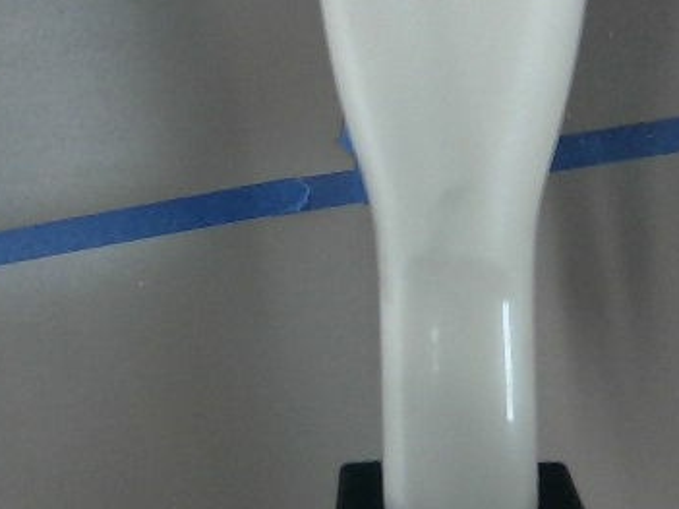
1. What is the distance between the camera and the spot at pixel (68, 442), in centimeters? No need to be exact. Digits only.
28
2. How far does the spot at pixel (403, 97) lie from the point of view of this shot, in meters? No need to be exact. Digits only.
0.12
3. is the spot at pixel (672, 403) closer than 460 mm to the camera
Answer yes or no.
Yes
